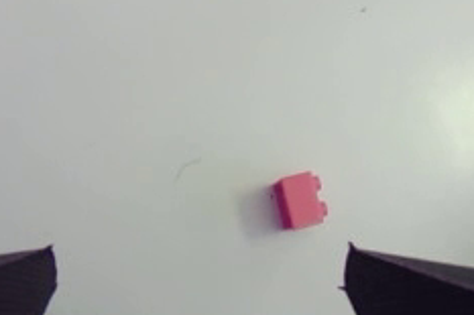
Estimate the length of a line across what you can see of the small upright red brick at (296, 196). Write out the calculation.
Physical span ≈ 3.1 cm
Endpoints: (291, 176), (304, 227)
Apparent span = sqrt((304 - 291)^2 + (227 - 176)^2) = 53 px
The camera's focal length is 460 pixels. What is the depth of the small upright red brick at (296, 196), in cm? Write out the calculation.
Distance from the camera = focal length * physical span / apparent span = 460 * 3.1 / 53 = 26.9 cm
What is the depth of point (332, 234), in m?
0.28
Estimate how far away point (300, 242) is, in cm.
28.5
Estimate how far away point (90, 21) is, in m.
0.32
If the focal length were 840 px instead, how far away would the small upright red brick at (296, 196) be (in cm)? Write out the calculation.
Distance from the camera = focal length * physical span / apparent span = 840 * 3.1 / 53 = 49.1 cm
